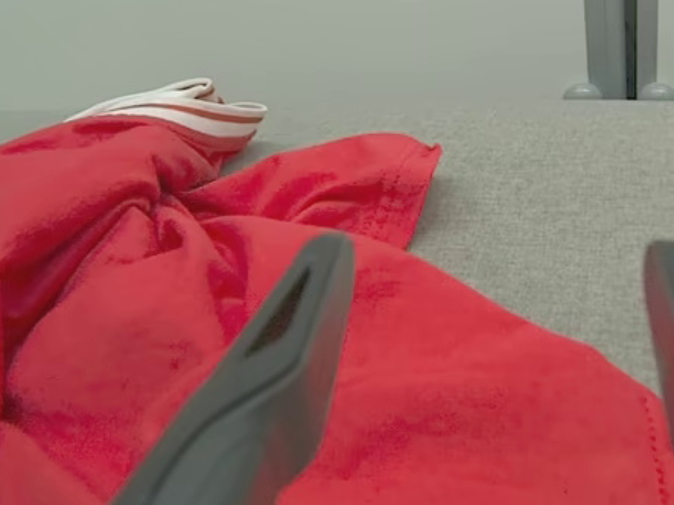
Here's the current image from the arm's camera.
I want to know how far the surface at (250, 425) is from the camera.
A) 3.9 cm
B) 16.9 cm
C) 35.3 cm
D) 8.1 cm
D
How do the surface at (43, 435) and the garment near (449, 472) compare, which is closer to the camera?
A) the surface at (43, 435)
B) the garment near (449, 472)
B
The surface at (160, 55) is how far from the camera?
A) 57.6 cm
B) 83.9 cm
B
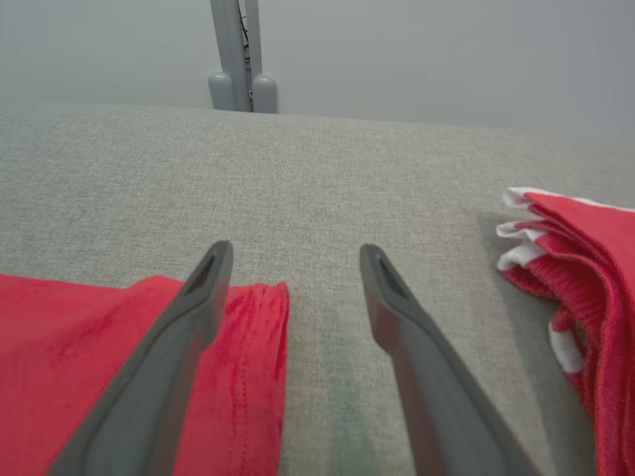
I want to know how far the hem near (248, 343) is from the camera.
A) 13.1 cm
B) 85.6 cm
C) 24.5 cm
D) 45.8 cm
A
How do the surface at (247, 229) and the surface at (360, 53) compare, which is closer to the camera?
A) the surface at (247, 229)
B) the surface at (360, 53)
A
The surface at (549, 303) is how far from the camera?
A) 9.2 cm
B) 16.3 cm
B
